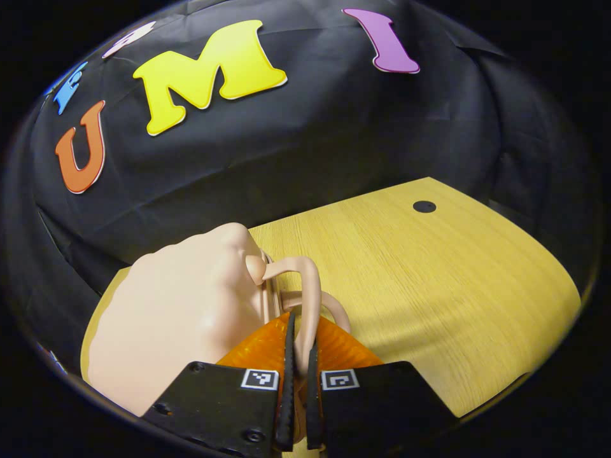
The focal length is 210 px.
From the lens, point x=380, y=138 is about 0.420 meters away.
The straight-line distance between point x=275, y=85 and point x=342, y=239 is 0.388 meters.
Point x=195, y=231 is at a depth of 0.475 meters.
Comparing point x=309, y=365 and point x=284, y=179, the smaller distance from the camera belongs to point x=309, y=365.
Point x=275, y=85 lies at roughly 0.326 meters from the camera.
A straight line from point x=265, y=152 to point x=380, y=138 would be 0.273 meters long.
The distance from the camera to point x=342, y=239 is 0.356 meters.
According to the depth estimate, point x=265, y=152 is 0.401 meters from the camera.
